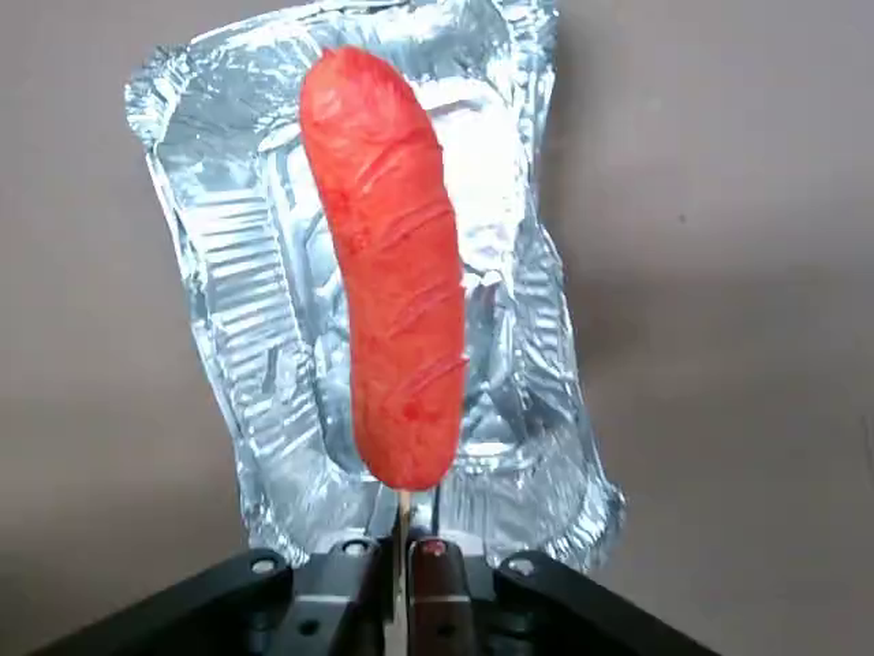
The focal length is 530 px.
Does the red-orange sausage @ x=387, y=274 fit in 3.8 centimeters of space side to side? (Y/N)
Y
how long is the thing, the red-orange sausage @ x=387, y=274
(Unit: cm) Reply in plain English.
Tip to tip, the red-orange sausage @ x=387, y=274 measures about 9.3 centimeters.
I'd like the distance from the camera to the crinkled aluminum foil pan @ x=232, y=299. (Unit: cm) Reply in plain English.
The depth of the crinkled aluminum foil pan @ x=232, y=299 is 22.3 centimeters.
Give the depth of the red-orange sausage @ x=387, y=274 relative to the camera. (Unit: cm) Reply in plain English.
The red-orange sausage @ x=387, y=274 sits 10.5 centimeters from the camera.
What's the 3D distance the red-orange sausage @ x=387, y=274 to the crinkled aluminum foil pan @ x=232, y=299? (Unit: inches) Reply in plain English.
The distance separating the red-orange sausage @ x=387, y=274 and the crinkled aluminum foil pan @ x=232, y=299 is roughly 5.5 inches.
